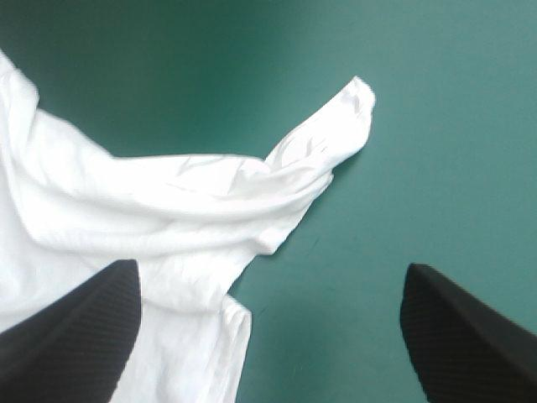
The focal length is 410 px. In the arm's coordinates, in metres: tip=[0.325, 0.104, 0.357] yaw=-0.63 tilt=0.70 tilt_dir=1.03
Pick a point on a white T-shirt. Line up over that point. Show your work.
White T-shirt: pixel (193, 217)
Going straight down, the gripper lands at: (287, 315)
Gap right in the picture ≈ -0.093 m
Gap up in the picture ≈ 0.090 m
Picture right, in the arm's axes = (cos(yaw), sin(yaw)) = (cos(-0.63), sin(-0.63)) = (0.808, -0.589)
Picture up, in the arm's axes = (-sin(yaw), cos(yaw)) = (0.589, 0.808)
Move = gap right × picture right + gap up × picture up = -0.093 × (0.808, -0.589) + 0.090 × (0.589, 0.808) = (-0.022, 0.127) m
New position = tip + move = (0.325, 0.104) + (-0.022, 0.127) = (0.303, 0.231) m
Distance to move = √((-0.022)² + 0.127²) = 0.129 m
Already lined up (within 0.02 m)? 0.129 ≥ 0.02, so no
